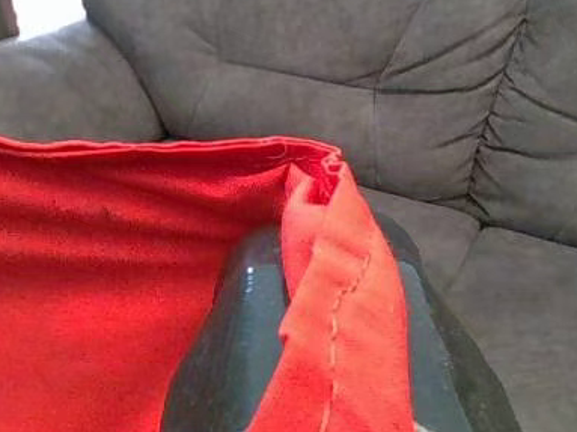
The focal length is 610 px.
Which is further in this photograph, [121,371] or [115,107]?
[115,107]

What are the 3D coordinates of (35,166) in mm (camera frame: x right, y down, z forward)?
(-40, -8, 93)

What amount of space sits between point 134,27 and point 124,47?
0.04 meters

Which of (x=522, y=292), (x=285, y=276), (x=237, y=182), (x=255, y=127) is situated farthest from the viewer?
(x=255, y=127)

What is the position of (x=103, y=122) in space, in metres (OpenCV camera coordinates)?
(-0.255, -0.129, 0.821)

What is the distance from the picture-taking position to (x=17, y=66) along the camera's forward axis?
798 mm

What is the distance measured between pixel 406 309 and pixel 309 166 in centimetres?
2.8

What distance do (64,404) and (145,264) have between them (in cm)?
2.8

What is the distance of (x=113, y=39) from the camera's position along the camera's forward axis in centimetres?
89.3

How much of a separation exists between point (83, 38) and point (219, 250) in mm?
890

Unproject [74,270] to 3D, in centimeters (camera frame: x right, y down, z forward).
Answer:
(-3.6, 0.9, 10.1)

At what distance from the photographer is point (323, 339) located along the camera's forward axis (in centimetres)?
5.9

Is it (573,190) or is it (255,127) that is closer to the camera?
(573,190)

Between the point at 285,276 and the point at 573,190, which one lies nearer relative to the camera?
the point at 285,276

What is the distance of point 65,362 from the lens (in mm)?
104

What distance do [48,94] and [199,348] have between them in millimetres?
801

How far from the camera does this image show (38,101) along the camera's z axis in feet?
2.53

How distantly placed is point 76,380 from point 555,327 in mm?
549

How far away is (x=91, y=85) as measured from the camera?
0.83 metres

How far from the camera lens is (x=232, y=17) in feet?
2.65

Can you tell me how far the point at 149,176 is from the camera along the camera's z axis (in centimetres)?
9.2

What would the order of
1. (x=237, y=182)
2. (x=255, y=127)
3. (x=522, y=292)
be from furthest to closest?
1. (x=255, y=127)
2. (x=522, y=292)
3. (x=237, y=182)

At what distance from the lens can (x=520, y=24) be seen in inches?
27.16
